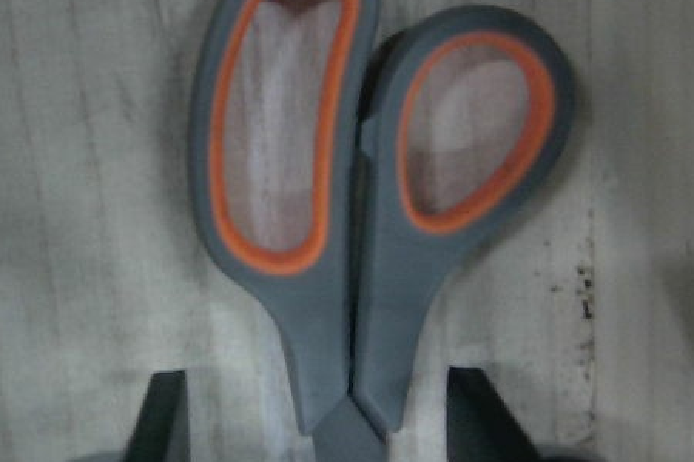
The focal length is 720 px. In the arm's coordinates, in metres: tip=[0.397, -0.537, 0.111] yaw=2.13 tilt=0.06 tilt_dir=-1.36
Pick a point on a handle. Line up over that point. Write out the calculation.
Handle: at (301, 281)
Where the gripper would land: (314, 407)
Offset right in the image ≈ -0.002 m
Offset up in the image ≈ 0.031 m
Image right, in the arm's axes = (cos(yaw), sin(yaw)) = (cos(2.13), sin(2.13)) = (-0.531, 0.848)
Image up, in the arm's axes = (-sin(yaw), cos(yaw)) = (-0.848, -0.531)
Move = offset right · image right + offset up · image up = -0.002 · (-0.531, 0.848) + 0.031 · (-0.848, -0.531) = (-0.025, -0.018) m
Goal = tip + move = (0.397, -0.537) + (-0.025, -0.018) = (0.372, -0.555) m
Length of the move = √((-0.025)² + (-0.018)²) = 0.031 m
Lined up before the move (within 0.02 m)? 0.031 ≥ 0.02, so no
